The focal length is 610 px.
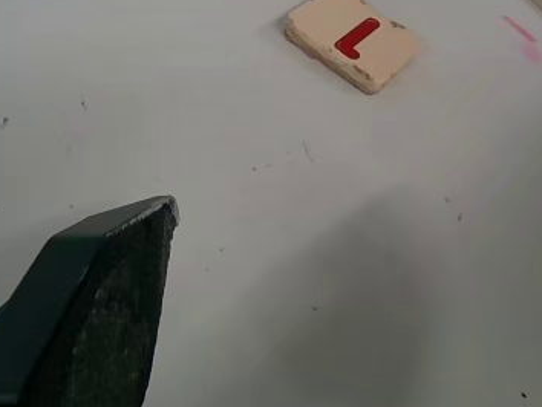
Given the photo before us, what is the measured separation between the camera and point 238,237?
135 millimetres

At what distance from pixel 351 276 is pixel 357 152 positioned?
0.115 feet

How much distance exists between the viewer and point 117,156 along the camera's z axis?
141mm

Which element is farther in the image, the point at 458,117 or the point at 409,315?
the point at 458,117

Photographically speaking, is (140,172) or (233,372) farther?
(140,172)

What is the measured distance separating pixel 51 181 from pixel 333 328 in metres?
0.068

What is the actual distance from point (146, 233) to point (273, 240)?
0.048 metres

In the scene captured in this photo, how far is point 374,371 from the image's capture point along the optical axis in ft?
0.404

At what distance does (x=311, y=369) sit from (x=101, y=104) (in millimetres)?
79

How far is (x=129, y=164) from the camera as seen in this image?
141 millimetres

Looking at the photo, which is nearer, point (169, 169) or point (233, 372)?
point (233, 372)

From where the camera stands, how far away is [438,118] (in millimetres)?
164

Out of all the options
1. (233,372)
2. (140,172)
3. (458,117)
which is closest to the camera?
(233,372)

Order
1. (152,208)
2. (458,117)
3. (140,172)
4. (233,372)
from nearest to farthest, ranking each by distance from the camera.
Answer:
(152,208)
(233,372)
(140,172)
(458,117)

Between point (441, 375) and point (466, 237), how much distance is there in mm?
35

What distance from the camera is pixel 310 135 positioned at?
15.4 cm

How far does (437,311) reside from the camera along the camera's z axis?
132mm

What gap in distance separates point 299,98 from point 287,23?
0.029 m

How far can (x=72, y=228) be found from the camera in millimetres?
82

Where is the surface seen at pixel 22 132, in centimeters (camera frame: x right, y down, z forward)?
(-5.6, -1.6, 14.1)

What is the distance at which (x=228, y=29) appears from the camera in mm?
170

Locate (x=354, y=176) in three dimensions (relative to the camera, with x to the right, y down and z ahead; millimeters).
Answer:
(21, -7, 149)

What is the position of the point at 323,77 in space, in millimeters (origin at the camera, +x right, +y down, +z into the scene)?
(15, -35, 166)
